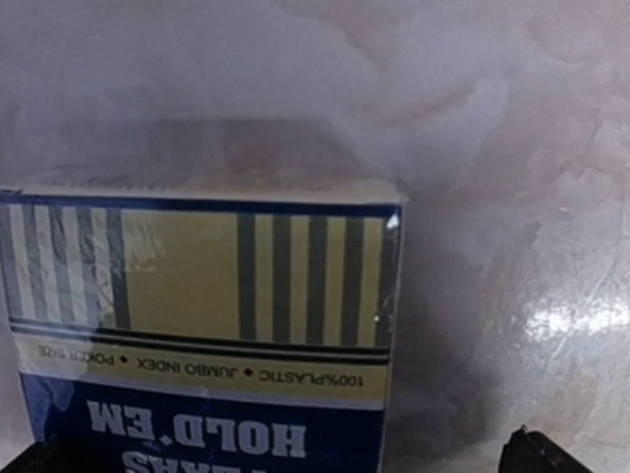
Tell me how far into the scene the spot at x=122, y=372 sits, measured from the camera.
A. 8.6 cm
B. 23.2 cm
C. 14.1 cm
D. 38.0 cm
A
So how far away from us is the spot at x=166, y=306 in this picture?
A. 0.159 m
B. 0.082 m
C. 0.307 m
B
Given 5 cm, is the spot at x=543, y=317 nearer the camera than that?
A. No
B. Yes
A
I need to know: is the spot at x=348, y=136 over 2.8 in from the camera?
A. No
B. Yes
B
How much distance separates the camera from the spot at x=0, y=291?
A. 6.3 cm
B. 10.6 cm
B
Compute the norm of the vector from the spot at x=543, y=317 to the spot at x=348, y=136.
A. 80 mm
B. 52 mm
B
